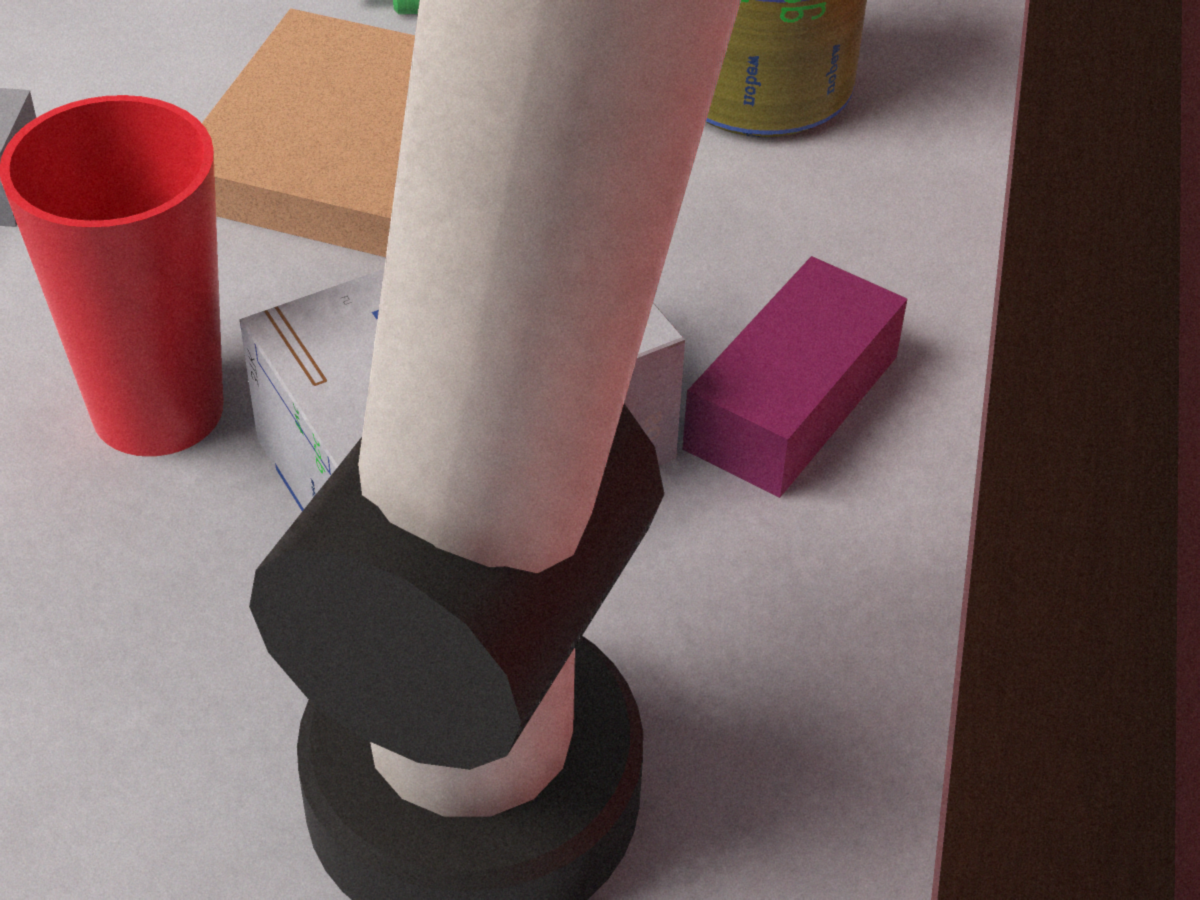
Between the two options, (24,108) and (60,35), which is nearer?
(24,108)

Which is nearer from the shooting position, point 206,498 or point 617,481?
point 617,481

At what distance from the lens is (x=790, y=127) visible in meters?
0.802

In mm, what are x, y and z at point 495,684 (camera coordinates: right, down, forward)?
(-25, 55, 461)

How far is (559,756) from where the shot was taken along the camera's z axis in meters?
0.548

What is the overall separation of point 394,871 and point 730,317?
0.281m

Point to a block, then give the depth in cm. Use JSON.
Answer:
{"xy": [793, 375], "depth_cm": 67.3}

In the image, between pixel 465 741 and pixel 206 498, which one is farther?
pixel 206 498

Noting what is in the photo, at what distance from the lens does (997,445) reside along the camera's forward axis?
5.495 ft

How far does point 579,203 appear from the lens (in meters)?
0.368

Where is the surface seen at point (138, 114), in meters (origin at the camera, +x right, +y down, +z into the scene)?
(-0.150, -0.109, 0.637)

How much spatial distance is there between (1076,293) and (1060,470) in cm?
22.9

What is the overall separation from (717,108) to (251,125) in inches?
7.41

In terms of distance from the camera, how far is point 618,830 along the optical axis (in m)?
0.554

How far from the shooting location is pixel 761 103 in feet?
2.597

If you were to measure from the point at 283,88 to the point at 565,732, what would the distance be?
0.352 m

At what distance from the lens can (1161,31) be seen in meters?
2.102

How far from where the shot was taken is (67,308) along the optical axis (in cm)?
62.6
